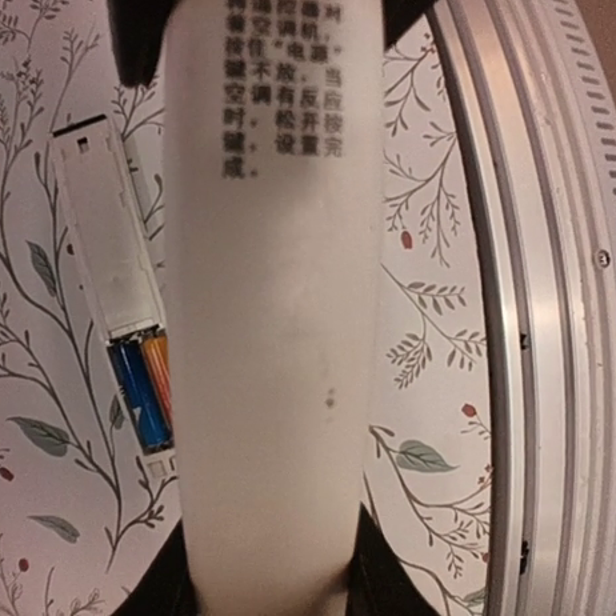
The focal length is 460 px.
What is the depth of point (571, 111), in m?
0.221
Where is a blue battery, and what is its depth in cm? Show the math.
Pixel: (126, 355)
Opposite edges: (121, 341), (159, 448)
Size in pixels = √((159 − 121)² + (448 − 341)²) = 114 px
True size ≈ 4.4 cm
Distance = focal length × true size ÷ size in pixels = 460 × 4.4 ÷ 114 = 17.8 cm
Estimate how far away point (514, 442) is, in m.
0.202
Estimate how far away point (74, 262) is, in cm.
18.9
